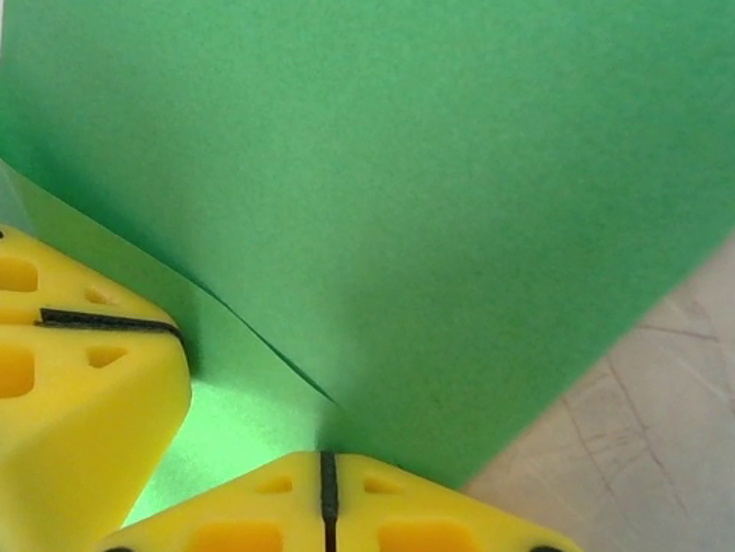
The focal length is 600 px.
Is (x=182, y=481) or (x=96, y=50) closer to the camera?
(x=96, y=50)

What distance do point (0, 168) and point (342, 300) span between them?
0.073 metres

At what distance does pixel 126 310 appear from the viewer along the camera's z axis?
92 mm

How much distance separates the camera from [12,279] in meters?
0.094

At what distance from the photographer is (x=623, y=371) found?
66 mm

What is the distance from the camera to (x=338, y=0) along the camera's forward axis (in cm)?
6.3

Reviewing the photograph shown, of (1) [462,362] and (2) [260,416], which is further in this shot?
(2) [260,416]

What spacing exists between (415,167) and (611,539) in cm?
5.1

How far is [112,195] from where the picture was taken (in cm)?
9.3

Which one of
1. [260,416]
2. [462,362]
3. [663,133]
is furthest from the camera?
[260,416]

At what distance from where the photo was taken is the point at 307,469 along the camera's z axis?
8.3cm

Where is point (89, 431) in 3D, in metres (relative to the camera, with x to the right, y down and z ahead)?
(-0.035, 0.020, 0.073)

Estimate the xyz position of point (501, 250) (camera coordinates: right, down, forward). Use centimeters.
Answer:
(1.5, -0.3, 6.6)

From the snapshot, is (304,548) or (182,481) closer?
(304,548)

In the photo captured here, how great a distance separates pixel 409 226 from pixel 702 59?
33mm

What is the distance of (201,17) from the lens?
2.83 inches

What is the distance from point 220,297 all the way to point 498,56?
0.054 meters

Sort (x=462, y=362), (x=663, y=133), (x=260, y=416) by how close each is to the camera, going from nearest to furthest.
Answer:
(x=663, y=133) → (x=462, y=362) → (x=260, y=416)

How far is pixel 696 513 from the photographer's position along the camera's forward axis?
2.70 inches

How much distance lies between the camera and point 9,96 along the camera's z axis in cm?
9.6

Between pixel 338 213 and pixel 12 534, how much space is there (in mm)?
53

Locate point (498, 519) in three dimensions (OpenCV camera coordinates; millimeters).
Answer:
(15, 28, 71)

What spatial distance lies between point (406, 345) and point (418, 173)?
23mm
